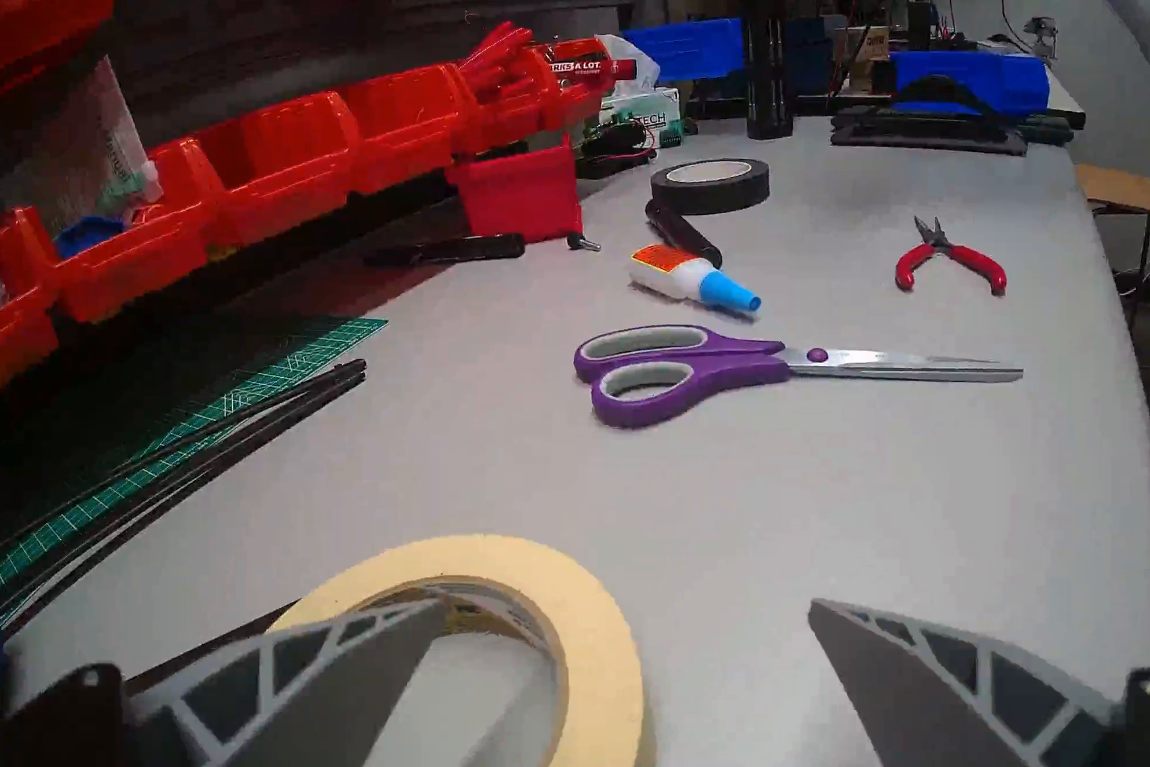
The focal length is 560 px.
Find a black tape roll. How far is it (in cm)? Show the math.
Location: (709, 185)
Endpoints: (652, 192), (769, 181)
Apparent size = sqrt((769 - 652)^2 + (192 - 181)^2) = 118 px
Physical size: about 10.6 cm
Distance from the camera = focal length * physical size / apparent size = 560 * 10.6 / 118 = 50.3 cm
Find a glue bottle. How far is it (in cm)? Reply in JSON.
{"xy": [663, 268], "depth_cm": 34.4}
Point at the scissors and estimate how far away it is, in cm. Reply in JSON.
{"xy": [689, 360], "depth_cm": 26.5}
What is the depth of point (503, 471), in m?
0.238
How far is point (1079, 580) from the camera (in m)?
0.155
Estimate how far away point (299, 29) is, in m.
0.438
